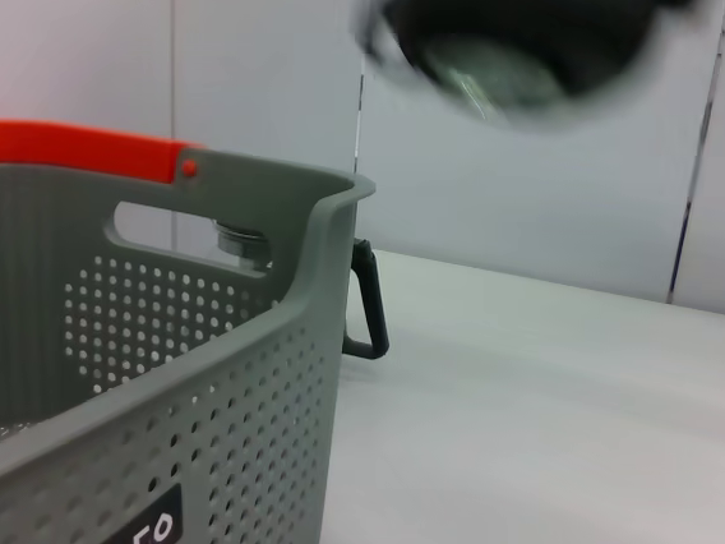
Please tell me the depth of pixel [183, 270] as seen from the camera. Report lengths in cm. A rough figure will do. The depth is 43 cm.
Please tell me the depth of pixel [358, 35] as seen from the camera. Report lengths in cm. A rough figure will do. The depth is 92 cm.
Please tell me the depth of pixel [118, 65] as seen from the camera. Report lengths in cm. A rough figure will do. The depth is 56 cm.
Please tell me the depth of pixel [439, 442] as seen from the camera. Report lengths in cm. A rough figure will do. The depth is 52 cm.
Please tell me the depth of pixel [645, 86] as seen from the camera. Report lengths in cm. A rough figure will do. The depth is 83 cm.
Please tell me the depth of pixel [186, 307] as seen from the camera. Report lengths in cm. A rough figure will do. The depth is 44 cm.
